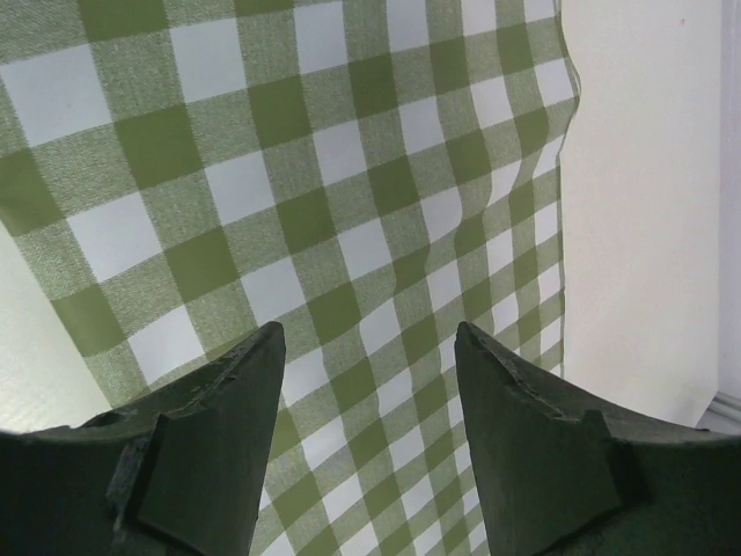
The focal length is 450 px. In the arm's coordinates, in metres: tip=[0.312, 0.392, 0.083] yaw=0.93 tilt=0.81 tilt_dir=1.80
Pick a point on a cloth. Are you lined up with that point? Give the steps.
Cloth: at (332, 170)
Spot straight below the gripper: (281, 276)
Error right in the image ≈ 0.027 m
Error up in the image ≈ 0.045 m
Image right, in the arm's axes = (cos(yaw), sin(yaw)) = (cos(0.93), sin(0.93)) = (0.598, 0.802)
Image up, in the arm's axes = (-sin(yaw), cos(yaw)) = (-0.802, 0.598)
Move = error right × image right + error up × image up = 0.027 × (0.598, 0.802) + 0.045 × (-0.802, 0.598) = (-0.020, 0.049) m
Target = tip + move = (0.312, 0.392) + (-0.020, 0.049) = (0.292, 0.441) m
Length of the move = √((-0.020)² + 0.049²) = 0.053 m
Lined up (within 0.02 m)? 0.053 ≥ 0.02, so no
